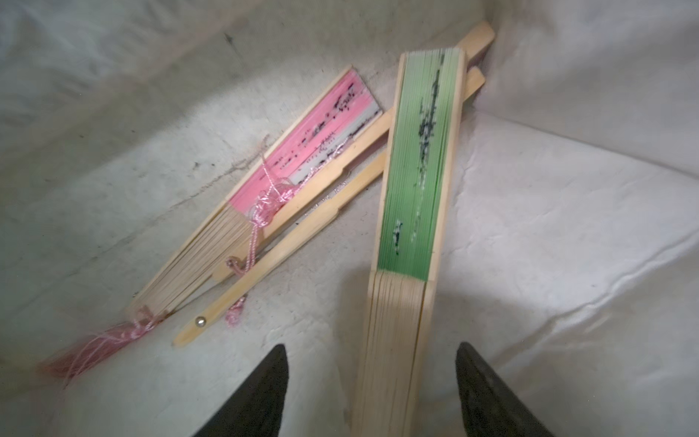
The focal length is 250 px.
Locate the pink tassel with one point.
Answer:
(94, 352)

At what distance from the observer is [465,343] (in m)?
0.093

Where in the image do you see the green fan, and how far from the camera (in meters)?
(419,171), 0.093 meters

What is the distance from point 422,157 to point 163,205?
0.424 feet

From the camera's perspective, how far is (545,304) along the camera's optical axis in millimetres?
104

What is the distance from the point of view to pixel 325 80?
4.42 inches

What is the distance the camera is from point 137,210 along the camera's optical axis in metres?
0.132

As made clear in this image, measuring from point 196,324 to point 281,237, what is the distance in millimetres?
72

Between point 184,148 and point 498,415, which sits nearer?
point 498,415

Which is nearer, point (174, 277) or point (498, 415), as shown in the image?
point (498, 415)

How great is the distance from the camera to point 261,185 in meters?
0.121

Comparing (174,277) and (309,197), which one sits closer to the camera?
(309,197)

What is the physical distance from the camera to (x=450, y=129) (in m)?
0.089

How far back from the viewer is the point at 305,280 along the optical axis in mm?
142

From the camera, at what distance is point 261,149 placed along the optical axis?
0.125 metres

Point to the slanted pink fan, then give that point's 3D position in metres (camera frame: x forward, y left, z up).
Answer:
[303, 151], at (0.116, 0.021, 0.029)

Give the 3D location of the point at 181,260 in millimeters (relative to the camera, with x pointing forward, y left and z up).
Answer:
(140, 91, -21)

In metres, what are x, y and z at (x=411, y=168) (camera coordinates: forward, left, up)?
(0.095, -0.024, 0.018)

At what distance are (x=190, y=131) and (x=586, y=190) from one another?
6.93 inches

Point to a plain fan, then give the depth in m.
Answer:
(303,232), 0.122 m

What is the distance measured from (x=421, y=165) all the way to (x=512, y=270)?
0.211 ft
